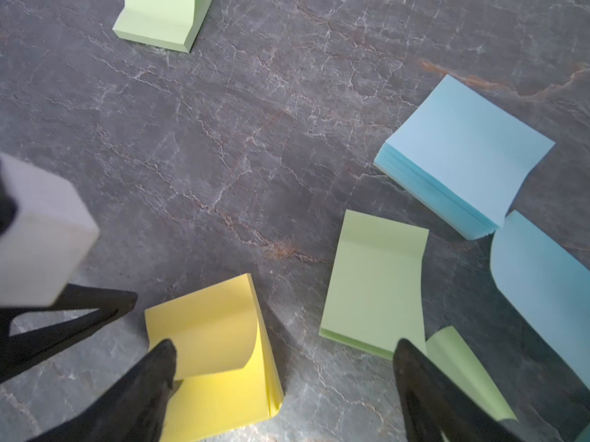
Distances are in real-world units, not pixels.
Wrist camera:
How far are point 276,277 and point 350,368 from each other? Roughly is fine.
They're about 7 centimeters apart.
does the camera sit more than 7.6 centimeters from point 276,277
(Y/N)
Y
What's the camera depth reading for point 556,424? Roughly is fine.
The camera is 15 centimeters from point 556,424.
What distance is there between point 306,276 and point 32,426? Roughly is fine.
My estimate is 22 centimeters.
Does the camera see point 239,71 from a shorter distance than point 306,276? (Y/N)
N
